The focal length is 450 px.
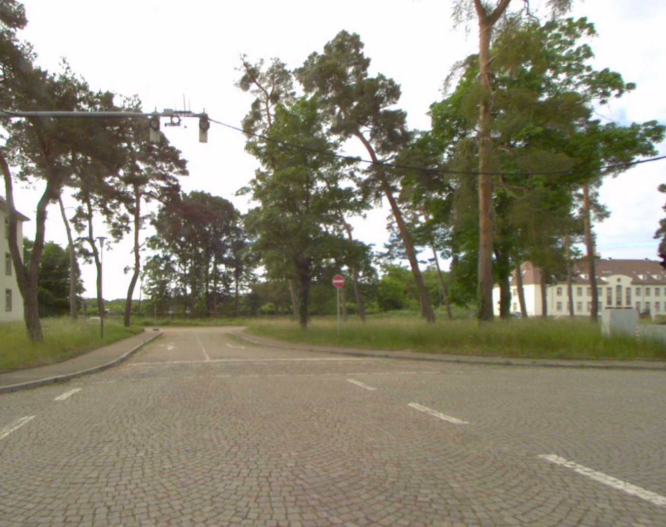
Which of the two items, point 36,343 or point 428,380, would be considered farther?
point 36,343

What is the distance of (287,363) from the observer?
15.0 meters

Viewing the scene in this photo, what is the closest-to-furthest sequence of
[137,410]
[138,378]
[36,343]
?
[137,410], [138,378], [36,343]

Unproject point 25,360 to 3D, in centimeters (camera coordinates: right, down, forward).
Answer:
(-983, 301, 1268)

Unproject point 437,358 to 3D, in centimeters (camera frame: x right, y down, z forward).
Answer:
(366, 353, 1702)

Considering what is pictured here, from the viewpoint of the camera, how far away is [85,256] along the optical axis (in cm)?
2826

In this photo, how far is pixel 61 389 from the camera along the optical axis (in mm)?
9796

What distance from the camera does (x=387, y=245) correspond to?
230 feet

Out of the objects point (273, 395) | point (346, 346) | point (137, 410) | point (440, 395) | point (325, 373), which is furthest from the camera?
point (346, 346)

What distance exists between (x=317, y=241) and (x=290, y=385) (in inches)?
572

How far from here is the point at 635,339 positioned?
53.4ft

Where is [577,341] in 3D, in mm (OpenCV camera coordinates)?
(8247, 2806, 16983)

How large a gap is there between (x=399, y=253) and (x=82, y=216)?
1884 inches

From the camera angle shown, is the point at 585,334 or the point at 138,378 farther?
the point at 585,334

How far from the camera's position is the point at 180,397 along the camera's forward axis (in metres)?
8.28

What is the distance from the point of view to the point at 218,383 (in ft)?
33.6

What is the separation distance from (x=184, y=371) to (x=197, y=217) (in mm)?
25783

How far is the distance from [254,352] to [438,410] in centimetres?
1240

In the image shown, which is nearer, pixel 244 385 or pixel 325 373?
pixel 244 385

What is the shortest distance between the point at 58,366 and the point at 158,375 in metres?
3.97

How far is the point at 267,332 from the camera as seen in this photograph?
30.1 metres

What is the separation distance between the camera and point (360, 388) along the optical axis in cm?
1025

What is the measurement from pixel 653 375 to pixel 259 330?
78.9 ft
